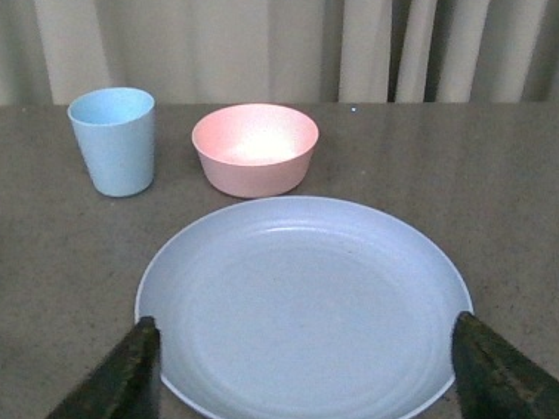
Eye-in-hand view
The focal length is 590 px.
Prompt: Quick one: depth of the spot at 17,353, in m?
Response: About 0.390 m

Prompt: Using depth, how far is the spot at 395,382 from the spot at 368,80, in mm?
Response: About 418 mm

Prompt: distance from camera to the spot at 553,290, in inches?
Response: About 17.7 in

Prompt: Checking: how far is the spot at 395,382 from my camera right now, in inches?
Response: About 14.5 in

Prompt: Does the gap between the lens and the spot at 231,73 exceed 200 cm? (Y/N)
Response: N

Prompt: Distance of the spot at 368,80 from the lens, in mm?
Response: About 695 mm

